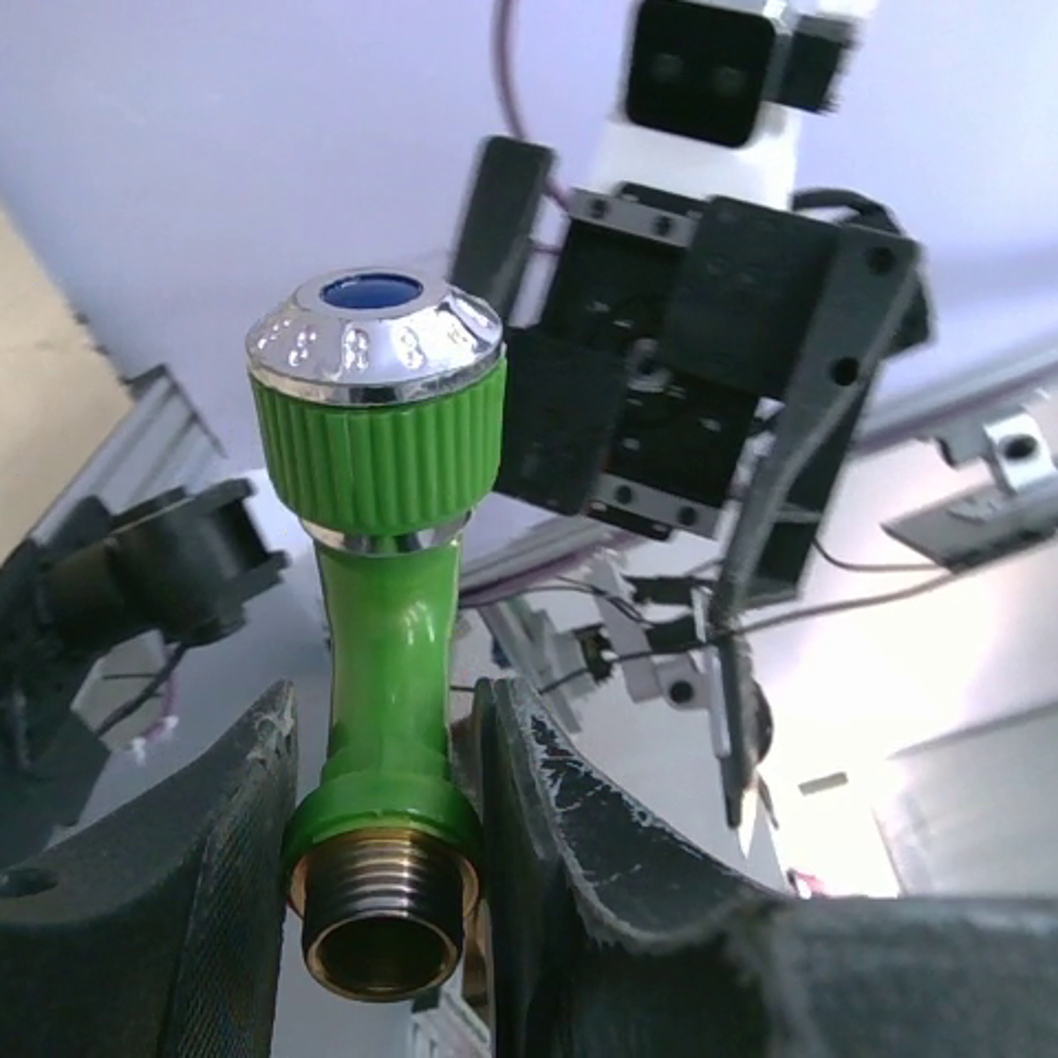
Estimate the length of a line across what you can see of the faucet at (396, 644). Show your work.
Physical size ≈ 9.8 cm
Opposite edges: (370, 269), (421, 993)
Size in the image = sqrt((421 - 370)^2 + (993 - 269)^2) = 726 px
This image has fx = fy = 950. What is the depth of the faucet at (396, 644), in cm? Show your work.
Depth = focal length * physical size / size in the image = 950 * 9.8 / 726 = 12.8 cm
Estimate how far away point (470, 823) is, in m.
0.088
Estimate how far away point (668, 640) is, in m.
0.879
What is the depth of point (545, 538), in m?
0.840
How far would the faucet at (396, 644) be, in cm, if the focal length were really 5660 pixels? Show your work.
Depth = focal length * physical size / size in the image = 5660 * 9.8 / 726 = 76.4 cm
